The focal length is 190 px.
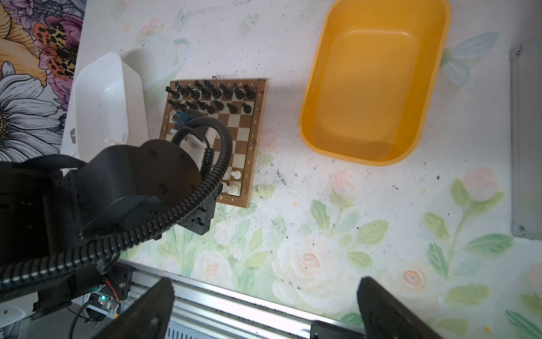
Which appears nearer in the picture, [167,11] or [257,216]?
[257,216]

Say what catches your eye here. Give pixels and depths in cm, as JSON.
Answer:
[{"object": "empty yellow tray", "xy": [375, 82], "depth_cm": 32.6}, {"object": "empty white tray", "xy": [99, 102], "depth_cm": 51.6}, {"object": "board", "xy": [259, 123], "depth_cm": 37.0}]

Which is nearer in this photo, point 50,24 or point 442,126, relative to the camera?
point 442,126

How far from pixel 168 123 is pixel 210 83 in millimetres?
133

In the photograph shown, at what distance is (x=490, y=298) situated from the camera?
259mm

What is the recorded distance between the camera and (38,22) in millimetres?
560

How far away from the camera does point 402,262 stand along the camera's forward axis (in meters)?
0.292

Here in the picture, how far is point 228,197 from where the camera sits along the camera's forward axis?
0.372 metres

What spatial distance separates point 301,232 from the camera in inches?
13.41

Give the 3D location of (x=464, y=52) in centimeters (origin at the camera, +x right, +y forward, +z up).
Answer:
(30.8, 29.6, 18.5)

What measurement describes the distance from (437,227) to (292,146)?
9.99 inches

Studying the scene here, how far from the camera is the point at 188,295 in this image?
15.57 inches

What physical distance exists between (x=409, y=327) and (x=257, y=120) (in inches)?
13.81

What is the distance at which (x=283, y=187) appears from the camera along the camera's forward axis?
358 millimetres

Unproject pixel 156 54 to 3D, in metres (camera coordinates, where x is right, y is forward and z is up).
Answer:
(-0.283, 0.491, 0.301)

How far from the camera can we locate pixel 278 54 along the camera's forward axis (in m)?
0.389

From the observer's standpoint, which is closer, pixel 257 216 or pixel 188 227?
pixel 188 227

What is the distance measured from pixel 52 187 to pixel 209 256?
28.4cm
